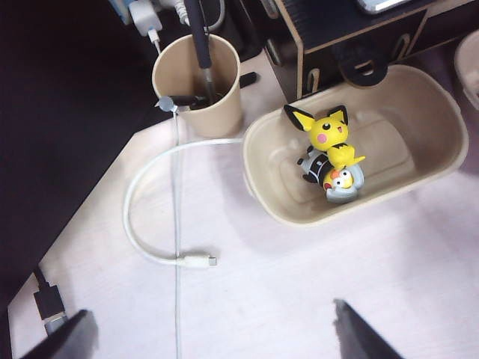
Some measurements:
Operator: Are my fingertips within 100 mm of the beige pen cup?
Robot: nope
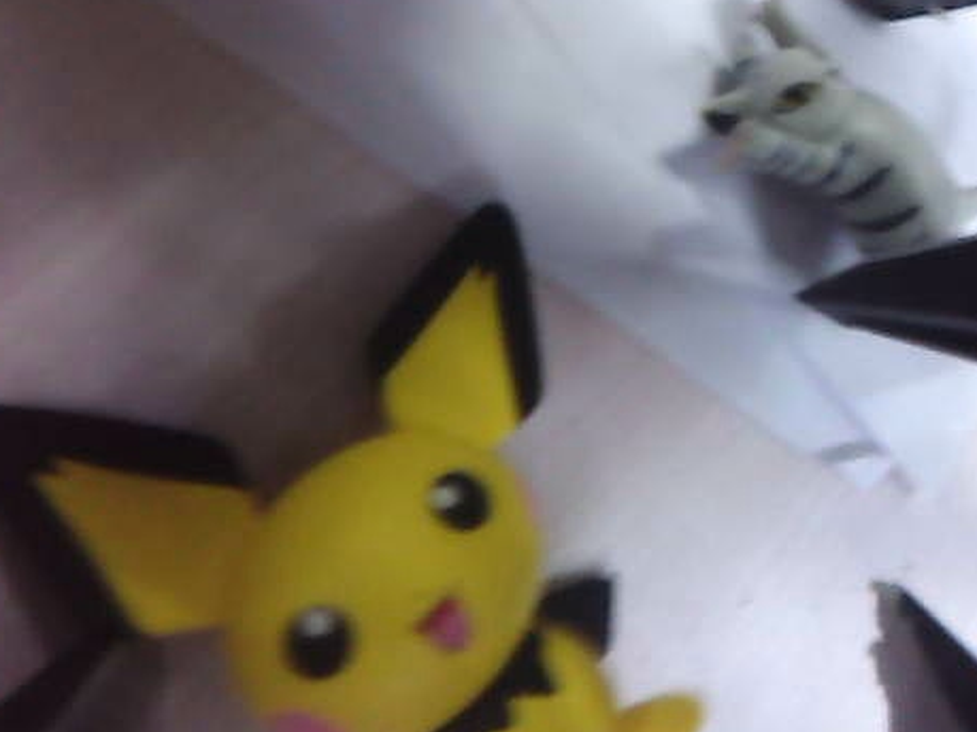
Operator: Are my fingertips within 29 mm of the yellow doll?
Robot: yep
